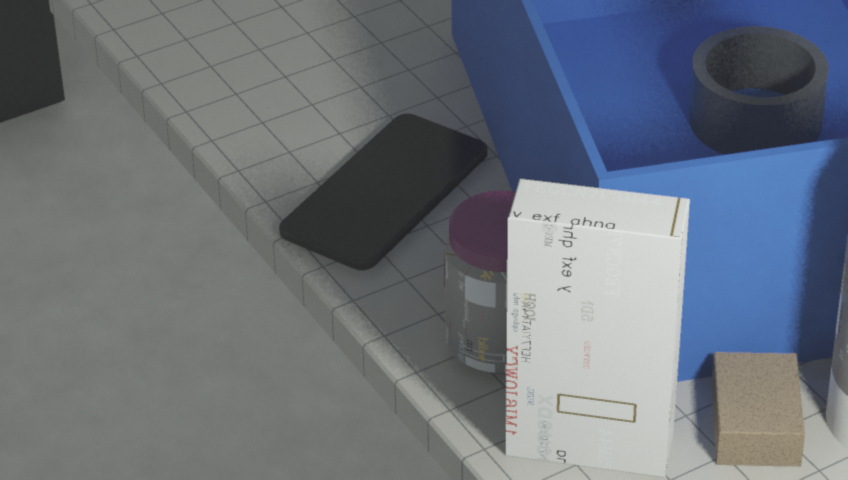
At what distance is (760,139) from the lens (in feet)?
5.55

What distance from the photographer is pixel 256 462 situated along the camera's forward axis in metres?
2.48

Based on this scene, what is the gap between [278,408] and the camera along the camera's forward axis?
2.54 m

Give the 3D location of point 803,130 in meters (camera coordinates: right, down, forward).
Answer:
(0.261, -0.075, 1.698)

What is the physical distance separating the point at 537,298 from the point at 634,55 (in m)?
0.44

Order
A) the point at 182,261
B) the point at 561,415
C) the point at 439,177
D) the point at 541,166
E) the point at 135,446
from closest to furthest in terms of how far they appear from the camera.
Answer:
the point at 561,415, the point at 541,166, the point at 439,177, the point at 135,446, the point at 182,261

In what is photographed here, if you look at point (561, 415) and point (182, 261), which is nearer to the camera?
point (561, 415)

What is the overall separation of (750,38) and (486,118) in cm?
19.5

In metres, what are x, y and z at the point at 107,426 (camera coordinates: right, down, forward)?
(-0.324, 0.191, 2.527)

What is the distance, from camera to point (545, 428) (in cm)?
146.8

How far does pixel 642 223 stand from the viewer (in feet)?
4.48

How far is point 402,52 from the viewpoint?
1.81 metres

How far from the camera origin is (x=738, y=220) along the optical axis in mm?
1463

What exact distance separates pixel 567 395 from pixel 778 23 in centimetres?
49.2

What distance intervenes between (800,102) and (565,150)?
0.25 metres

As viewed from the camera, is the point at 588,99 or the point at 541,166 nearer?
the point at 541,166

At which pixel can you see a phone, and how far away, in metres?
(383, 191), 1.675 metres

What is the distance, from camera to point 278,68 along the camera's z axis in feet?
5.91
